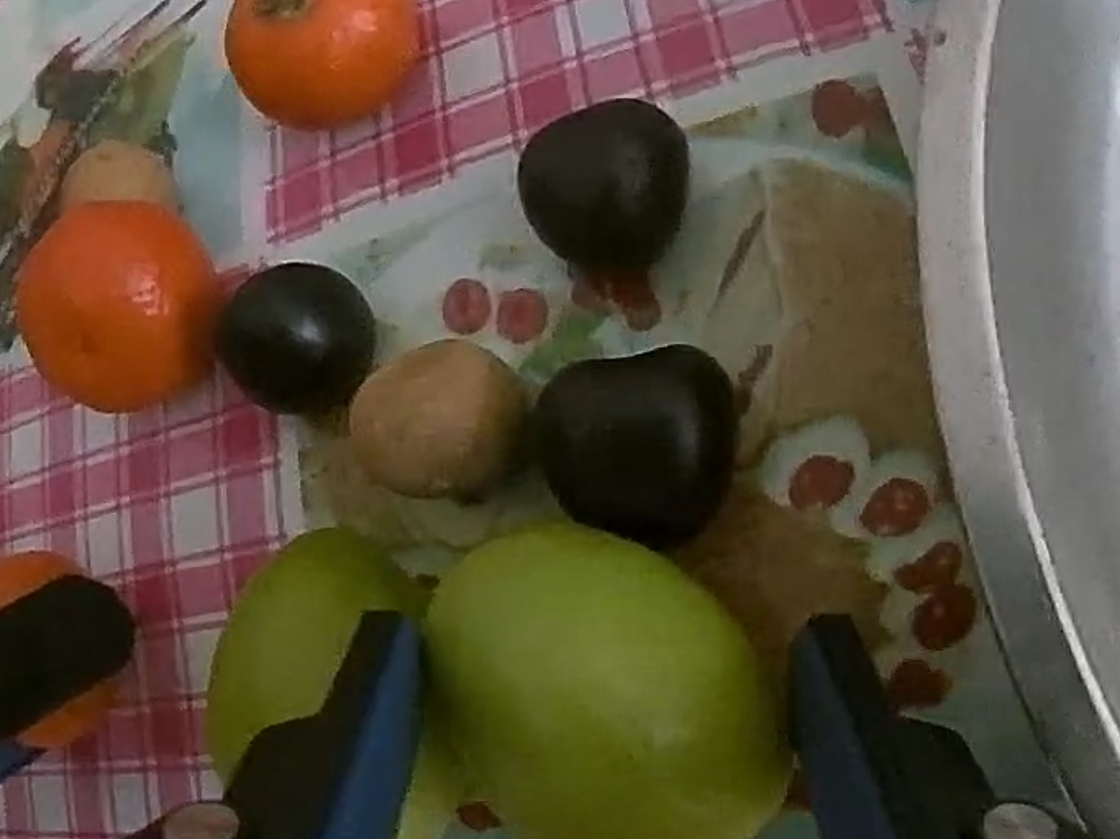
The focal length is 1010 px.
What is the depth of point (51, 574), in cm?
16.0
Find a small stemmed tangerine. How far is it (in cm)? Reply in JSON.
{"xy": [325, 27], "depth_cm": 16.0}
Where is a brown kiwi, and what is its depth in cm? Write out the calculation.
Location: (437, 415)
Edge pixels: (357, 392), (519, 446)
Apparent size = √((519 − 357)² + (446 − 392)²) = 171 px
Actual size ≈ 2.6 cm
Depth = focal length × actual size / apparent size = 1010 × 2.6 / 171 = 15.4 cm
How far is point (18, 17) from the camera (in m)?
0.245
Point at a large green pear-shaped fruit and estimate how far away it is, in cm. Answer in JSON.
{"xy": [614, 708], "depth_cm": 10.9}
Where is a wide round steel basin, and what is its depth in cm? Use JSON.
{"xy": [994, 174], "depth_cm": 11.2}
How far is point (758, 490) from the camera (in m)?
0.144
